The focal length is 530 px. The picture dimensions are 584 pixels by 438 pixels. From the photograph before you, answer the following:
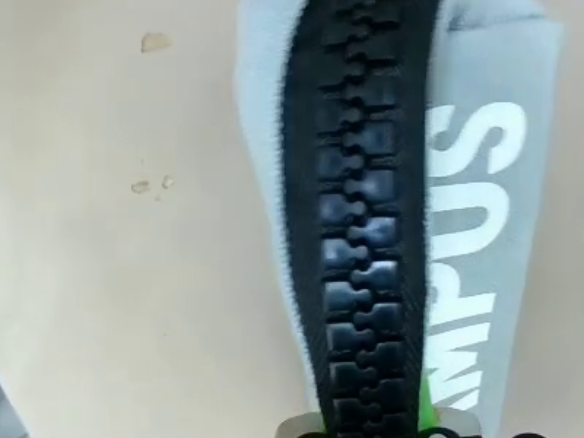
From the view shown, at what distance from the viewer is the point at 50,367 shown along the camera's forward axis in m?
0.285

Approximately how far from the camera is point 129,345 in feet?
0.823

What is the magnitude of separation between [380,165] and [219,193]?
13.3 centimetres

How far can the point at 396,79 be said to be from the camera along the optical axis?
0.075m

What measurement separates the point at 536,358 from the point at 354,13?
0.516ft

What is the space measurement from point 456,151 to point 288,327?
12.6 cm

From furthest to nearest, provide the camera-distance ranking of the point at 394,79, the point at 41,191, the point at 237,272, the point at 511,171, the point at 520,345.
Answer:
the point at 41,191 > the point at 237,272 > the point at 520,345 > the point at 511,171 > the point at 394,79

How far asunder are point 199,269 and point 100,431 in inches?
5.88

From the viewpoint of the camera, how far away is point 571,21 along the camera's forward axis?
141 mm

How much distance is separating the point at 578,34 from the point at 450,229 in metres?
0.085

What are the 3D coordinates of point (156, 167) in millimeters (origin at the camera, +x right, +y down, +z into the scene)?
(-55, -21, 210)

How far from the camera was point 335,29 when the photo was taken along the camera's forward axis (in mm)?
76

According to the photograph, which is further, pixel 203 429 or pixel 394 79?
pixel 203 429

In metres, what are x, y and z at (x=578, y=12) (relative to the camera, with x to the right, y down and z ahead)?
(0.088, -0.065, 0.139)

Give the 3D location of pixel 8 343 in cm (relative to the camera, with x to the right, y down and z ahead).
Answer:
(-18.0, 7.7, 29.5)

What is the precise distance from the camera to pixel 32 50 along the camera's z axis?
0.215 meters

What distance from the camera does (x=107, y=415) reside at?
0.280 meters

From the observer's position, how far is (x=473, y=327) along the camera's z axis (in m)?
0.129

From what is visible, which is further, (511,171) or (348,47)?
(511,171)

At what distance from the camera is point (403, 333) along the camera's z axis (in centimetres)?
8.5

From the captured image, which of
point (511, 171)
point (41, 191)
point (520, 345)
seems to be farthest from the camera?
point (41, 191)

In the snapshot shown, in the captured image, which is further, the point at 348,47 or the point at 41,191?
the point at 41,191

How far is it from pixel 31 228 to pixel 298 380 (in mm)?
154
